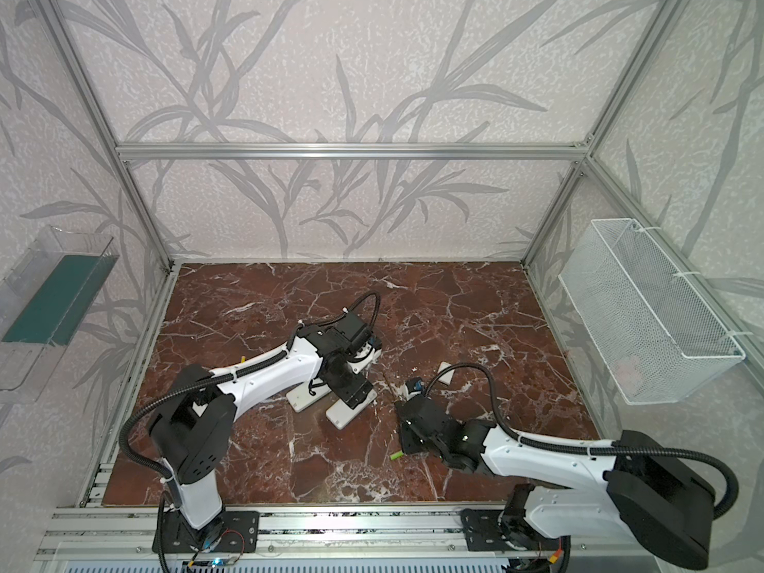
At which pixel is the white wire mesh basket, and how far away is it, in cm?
(651, 344), 78.9 cm
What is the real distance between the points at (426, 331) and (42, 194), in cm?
95.7
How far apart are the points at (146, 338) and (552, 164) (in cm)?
123.8
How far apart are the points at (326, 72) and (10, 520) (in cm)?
108.0
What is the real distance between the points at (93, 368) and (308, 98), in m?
0.831
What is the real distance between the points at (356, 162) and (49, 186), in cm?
70.7
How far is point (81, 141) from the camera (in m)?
0.872
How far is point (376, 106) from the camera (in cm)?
91.4
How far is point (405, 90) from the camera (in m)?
0.885
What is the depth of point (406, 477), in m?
0.828
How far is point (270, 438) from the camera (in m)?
0.883
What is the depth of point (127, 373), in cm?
104.5
